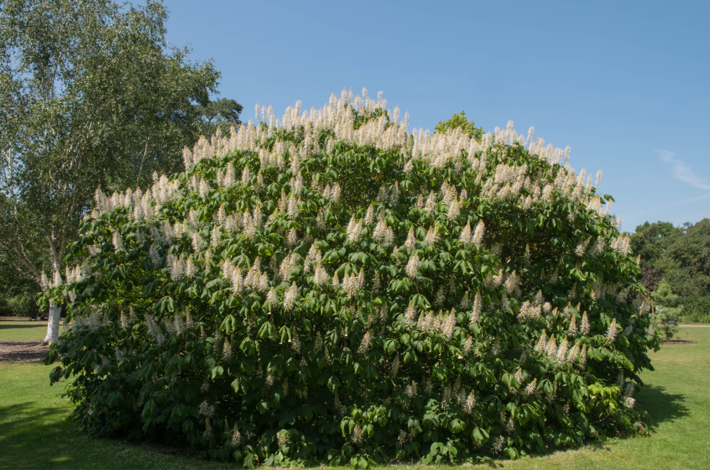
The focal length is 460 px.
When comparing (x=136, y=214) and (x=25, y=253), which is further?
(x=25, y=253)

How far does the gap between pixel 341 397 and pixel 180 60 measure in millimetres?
22330

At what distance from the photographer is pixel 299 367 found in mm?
5984

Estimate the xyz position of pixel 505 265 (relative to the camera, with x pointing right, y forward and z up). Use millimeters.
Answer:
(2511, 7719, -507)

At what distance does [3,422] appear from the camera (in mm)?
7684

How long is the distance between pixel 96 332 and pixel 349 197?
14.0 feet

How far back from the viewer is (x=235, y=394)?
685 centimetres

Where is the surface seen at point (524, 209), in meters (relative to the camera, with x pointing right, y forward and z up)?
(2.56, 6.99, 0.39)

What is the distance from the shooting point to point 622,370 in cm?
784

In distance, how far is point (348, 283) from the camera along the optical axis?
19.0ft

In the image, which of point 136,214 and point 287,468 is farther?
point 136,214

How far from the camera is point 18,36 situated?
18.1 metres

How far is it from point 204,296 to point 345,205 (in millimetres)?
2712

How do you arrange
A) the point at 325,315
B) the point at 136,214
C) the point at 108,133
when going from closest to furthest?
the point at 325,315
the point at 136,214
the point at 108,133

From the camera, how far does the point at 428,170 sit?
6.97 meters

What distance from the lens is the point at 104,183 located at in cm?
1919

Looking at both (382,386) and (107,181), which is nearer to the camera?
(382,386)

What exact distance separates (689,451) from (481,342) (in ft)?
12.4

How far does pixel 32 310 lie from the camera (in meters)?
45.3

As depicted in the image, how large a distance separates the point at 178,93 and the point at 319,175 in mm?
17272

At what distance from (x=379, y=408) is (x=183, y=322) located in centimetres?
280

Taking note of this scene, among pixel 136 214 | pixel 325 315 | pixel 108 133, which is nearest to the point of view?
pixel 325 315

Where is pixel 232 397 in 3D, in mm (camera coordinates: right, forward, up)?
(-1824, 6910, -2434)
